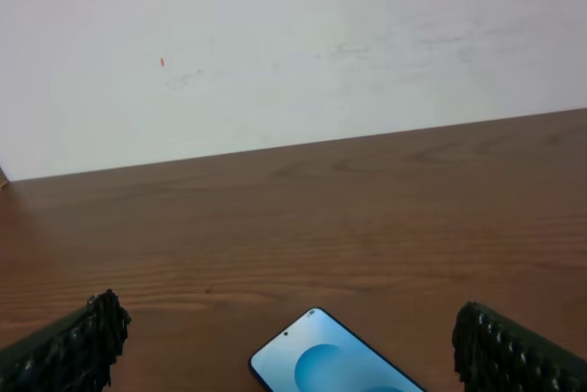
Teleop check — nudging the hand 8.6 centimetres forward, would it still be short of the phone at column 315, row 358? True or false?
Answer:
True.
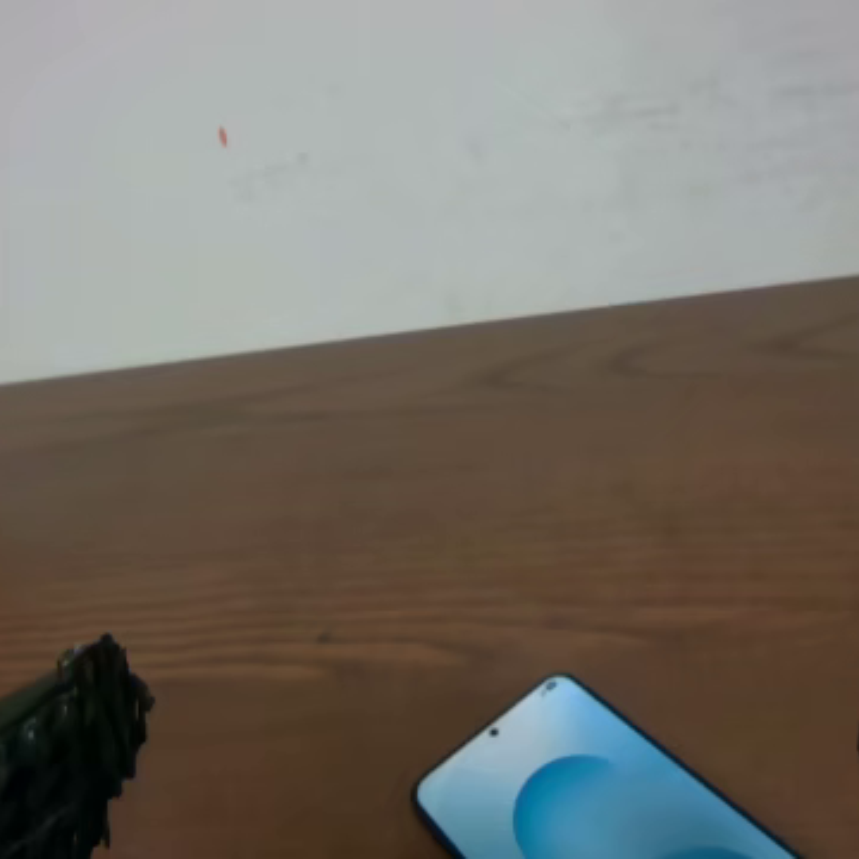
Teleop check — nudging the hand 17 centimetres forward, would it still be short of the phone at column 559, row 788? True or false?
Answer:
False.
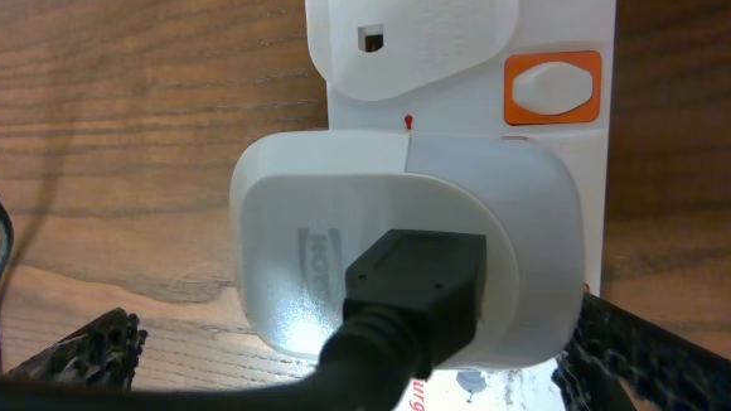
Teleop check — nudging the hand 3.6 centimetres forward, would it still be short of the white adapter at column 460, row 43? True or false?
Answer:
False.
